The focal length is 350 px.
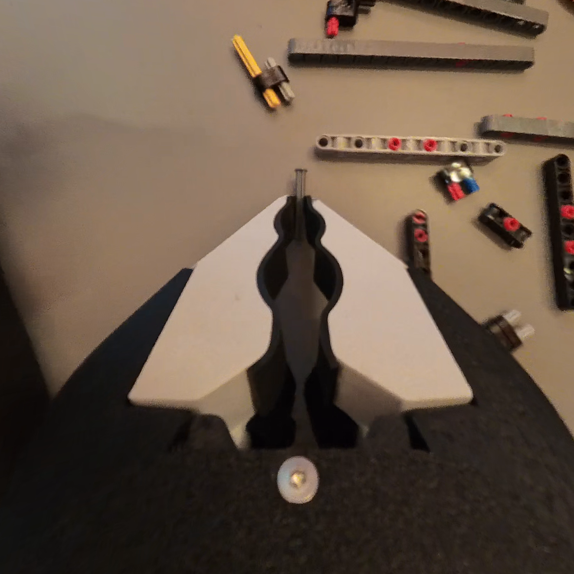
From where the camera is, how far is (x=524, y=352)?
0.508ft

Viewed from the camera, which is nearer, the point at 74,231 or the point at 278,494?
the point at 278,494

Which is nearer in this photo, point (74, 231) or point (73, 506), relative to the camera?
point (73, 506)

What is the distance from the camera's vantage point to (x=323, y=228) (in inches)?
4.39

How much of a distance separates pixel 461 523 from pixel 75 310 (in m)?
0.156

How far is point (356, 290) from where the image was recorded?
8.9cm

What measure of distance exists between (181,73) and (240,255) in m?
0.114

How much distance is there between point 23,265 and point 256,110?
12.2 centimetres

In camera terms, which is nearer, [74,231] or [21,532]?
[21,532]

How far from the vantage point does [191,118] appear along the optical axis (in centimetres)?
15.6

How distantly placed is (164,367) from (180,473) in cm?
2.3

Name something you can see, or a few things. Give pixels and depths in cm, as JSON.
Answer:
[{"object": "table", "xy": [113, 137], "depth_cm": 15.6}, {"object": "thin dark grey axle pin", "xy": [300, 181], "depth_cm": 14.9}]

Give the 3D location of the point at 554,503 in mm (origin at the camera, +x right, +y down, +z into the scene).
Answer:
(39, 30, 53)

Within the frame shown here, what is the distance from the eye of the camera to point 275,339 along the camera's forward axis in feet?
0.257

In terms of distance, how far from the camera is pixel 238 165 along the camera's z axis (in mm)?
156

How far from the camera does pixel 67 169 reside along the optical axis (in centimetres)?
15.6

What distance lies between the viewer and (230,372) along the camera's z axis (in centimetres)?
7.2

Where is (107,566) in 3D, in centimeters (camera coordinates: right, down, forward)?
(-2.1, 3.3, 4.8)
